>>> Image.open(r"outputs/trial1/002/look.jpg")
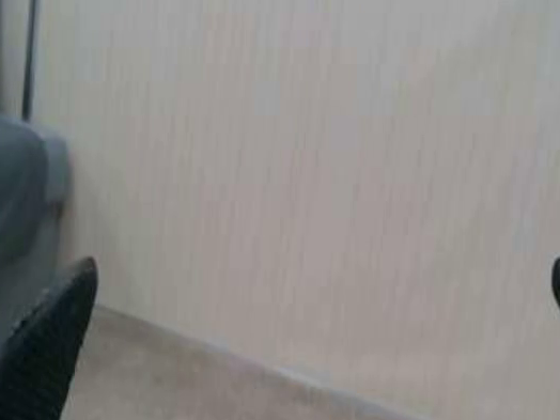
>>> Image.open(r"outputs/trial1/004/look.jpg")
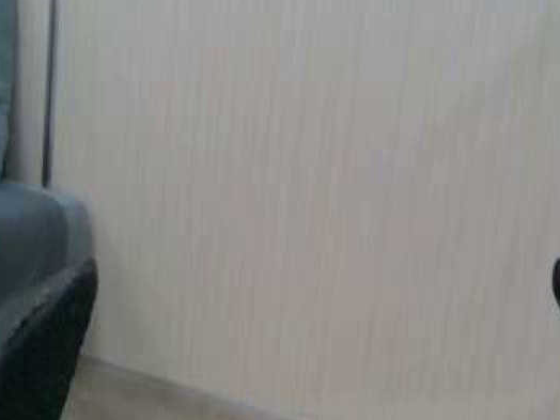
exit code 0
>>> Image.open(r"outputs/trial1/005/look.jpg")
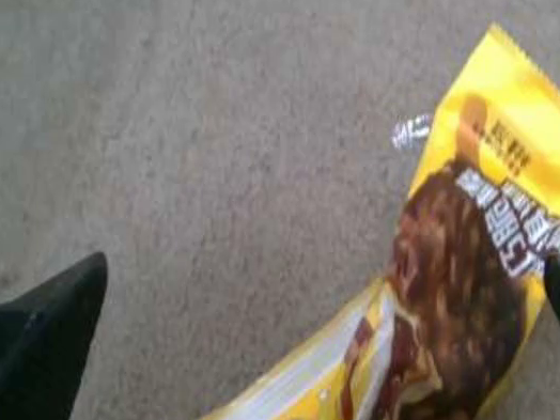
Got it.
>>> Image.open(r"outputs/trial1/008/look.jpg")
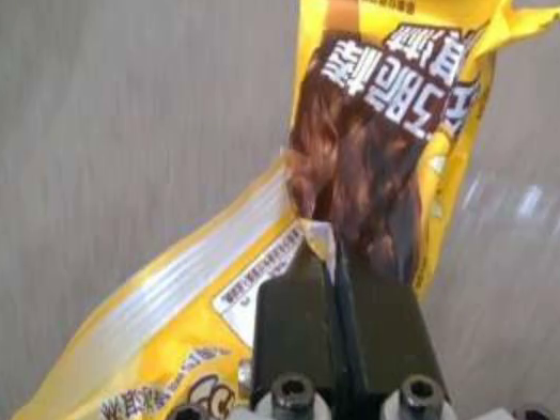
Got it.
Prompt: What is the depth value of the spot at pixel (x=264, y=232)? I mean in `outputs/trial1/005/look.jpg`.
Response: 8.4 inches, roughly.

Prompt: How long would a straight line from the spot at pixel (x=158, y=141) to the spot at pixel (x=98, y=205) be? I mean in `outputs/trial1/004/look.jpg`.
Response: approx 7.5 inches

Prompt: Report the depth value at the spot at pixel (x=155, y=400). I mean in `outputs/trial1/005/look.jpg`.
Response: About 7.5 inches from the camera.

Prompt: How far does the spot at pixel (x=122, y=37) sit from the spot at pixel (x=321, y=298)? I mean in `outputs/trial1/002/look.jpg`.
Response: About 23.9 inches, straight-line.

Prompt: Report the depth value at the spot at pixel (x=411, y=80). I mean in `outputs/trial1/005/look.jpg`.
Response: Estimated at 9.2 inches.

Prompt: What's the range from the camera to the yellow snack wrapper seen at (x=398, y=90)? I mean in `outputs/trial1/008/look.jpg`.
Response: 5.7 inches.

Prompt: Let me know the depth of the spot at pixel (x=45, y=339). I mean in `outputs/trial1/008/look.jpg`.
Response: Somewhere near 8.1 inches.

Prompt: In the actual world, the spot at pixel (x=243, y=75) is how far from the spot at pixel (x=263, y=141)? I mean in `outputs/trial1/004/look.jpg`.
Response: Looks like 4.3 inches.

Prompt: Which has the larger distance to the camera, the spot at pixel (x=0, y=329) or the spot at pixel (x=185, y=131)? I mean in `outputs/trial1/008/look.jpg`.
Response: The spot at pixel (x=185, y=131), it's more distant.

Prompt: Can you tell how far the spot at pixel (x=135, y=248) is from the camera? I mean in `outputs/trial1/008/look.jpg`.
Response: That's 9.1 inches.

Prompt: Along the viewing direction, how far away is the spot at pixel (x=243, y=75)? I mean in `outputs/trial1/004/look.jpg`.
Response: Estimated at 42.5 inches.

